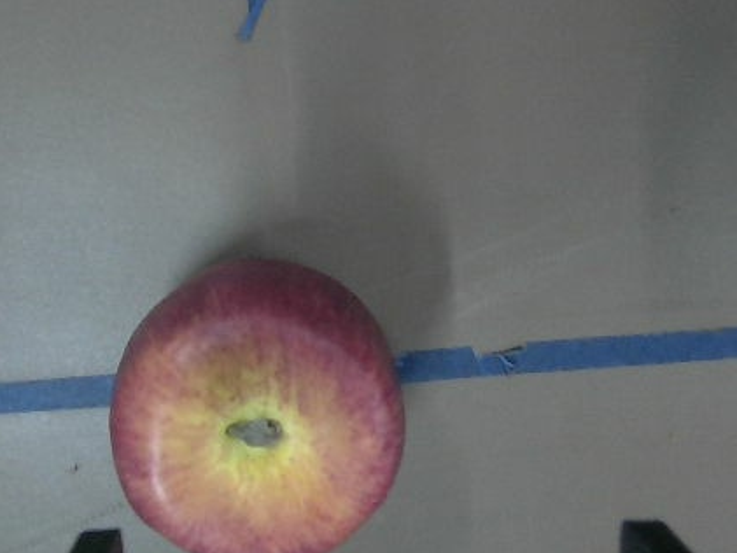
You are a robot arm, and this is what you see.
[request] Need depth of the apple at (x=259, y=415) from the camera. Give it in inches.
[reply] 7.2 inches.
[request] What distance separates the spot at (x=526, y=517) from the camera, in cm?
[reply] 26.2 centimeters.
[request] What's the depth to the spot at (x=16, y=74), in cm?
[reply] 21.9 centimeters.
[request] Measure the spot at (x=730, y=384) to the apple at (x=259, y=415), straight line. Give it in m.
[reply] 0.153 meters.
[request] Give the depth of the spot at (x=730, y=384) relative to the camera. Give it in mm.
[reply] 257 millimeters.
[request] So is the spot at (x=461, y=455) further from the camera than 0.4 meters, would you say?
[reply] No.
